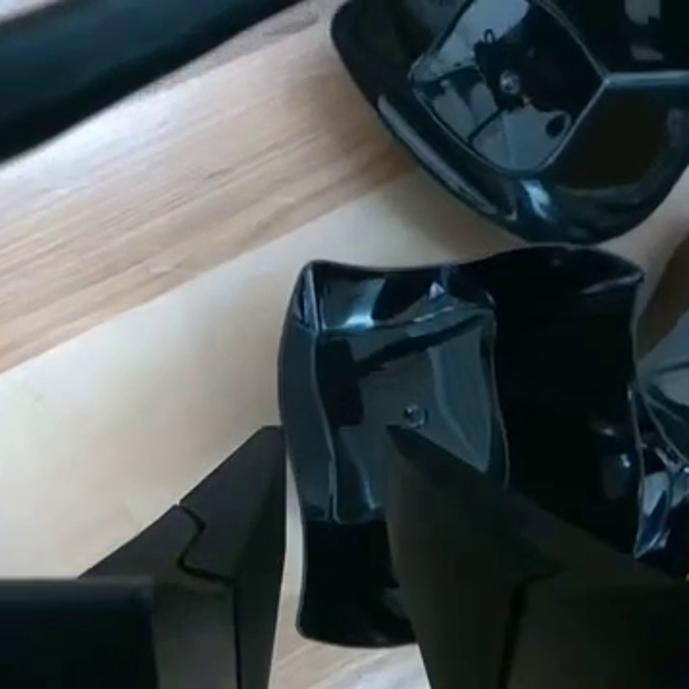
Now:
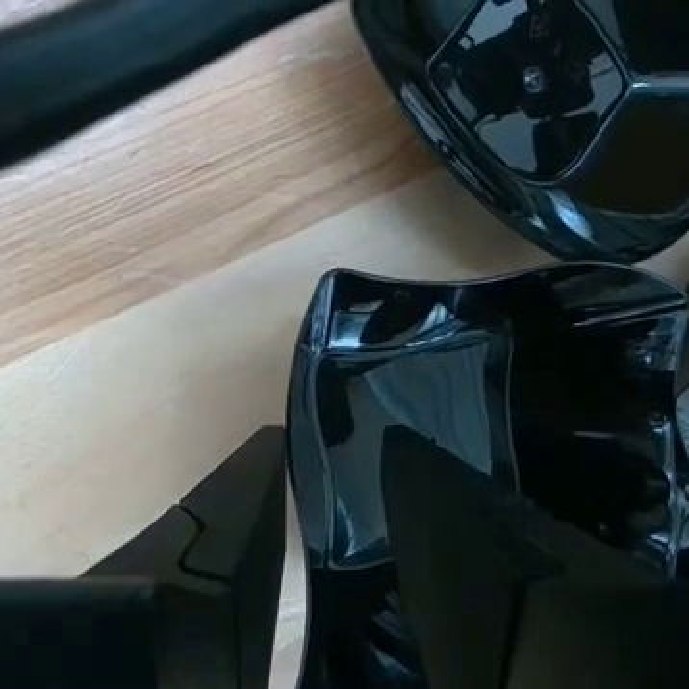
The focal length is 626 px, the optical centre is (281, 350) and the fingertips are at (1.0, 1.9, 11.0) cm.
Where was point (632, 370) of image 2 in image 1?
[600, 339]
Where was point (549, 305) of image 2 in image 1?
[520, 283]
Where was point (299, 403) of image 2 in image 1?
[297, 376]
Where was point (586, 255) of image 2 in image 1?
[551, 237]
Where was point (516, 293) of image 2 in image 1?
[491, 273]
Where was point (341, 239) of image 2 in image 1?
[337, 232]
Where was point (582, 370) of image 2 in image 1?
[555, 341]
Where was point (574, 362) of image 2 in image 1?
[552, 335]
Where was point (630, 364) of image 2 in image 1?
[598, 334]
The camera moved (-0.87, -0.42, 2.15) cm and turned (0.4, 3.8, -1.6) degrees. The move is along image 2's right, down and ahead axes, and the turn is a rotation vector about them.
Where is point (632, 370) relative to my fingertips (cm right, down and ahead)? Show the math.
In image 1: (600, 339)
Lens distortion: small
Without the rotation = (600, 339) rotated by (-0.4, -3.8, 1.6) degrees = (549, 352)
Parallax in x = 549 - 632 = -83 px
Pixels from centre = 549 - 281 = 268 px
Depth = (focal length · move right - pixels from centre · move ahead) / parallax = (626 · (-0.87) - 268 · 2.15) / (-83) = (-544.62 - 576.2) / (-83) = -1120.82 / (-83) = 13.5 cm
Right of the camera = (x - centre x) · depth / focal length = (632 - 281) · 13.5 / 626 = 7.6 cm
Down from the camera = (y - centre y) · depth / focal length = (370 - 350) · 13.5 / 626 = 0.4 cm
Offset = (right, down, depth) - fingertips = (7.6, 0.4, 13.5) - (1.0, 1.9, 11.0) = (6.6, -1.5, 2.5) cm
Is that point where the fingertips would close? no
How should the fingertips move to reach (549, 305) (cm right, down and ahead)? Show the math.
In image 1: (520, 283)
Lens distortion: small
Without the rotation = (520, 283) rotated by (-0.4, -3.8, 1.6) degrees = (475, 295)
Parallax in x = 475 - 549 = -74 px
Pixels from centre = 475 - 281 = 194 px
Depth = (focal length · move right - pixels from centre · move ahead) / parallax = (626 · (-0.87) - 194 · 2.15) / (-74) = (-544.62 - 417.1) / (-74) = -961.72 / (-74) = 13.0 cm
Right of the camera = (x - centre x) · depth / focal length = (549 - 281) · 13.0 / 626 = 5.6 cm
Down from the camera = (y - centre y) · depth / focal length = (305 - 350) · 13.0 / 626 = -0.9 cm
Offset = (right, down, depth) - fingertips = (5.6, -0.9, 13.0) - (1.0, 1.9, 11.0) = (4.6, -2.8, 2.0) cm
Is that point where the fingertips would close? no
